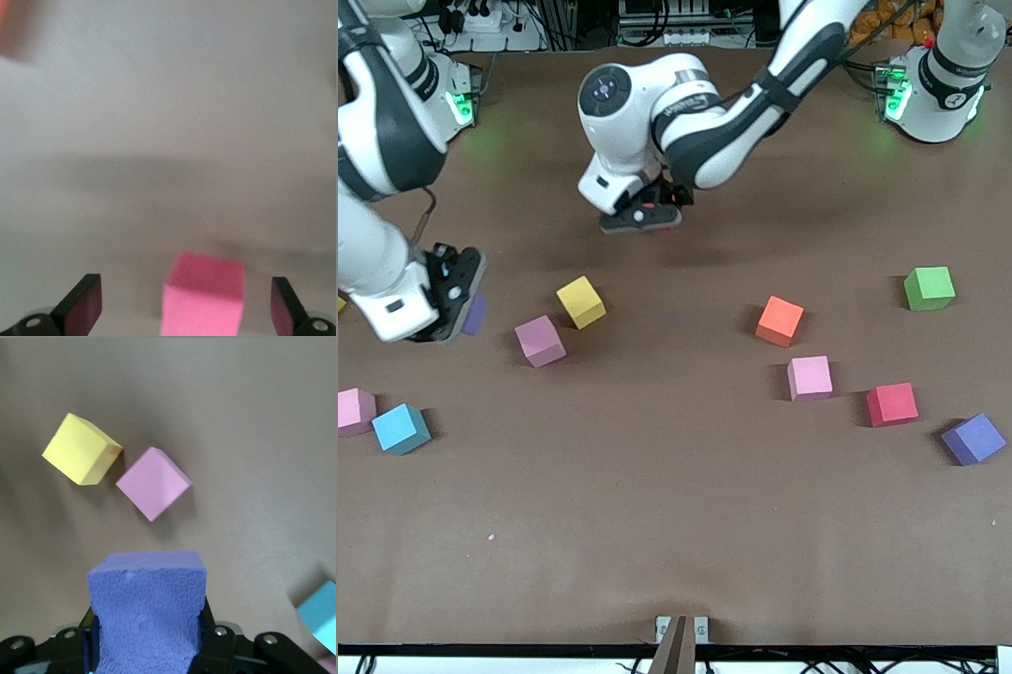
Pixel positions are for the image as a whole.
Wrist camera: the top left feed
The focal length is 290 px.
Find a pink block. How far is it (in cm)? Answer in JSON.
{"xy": [203, 313], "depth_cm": 21.1}
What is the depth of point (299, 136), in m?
0.232
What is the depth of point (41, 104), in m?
0.253
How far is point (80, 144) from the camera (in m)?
0.257
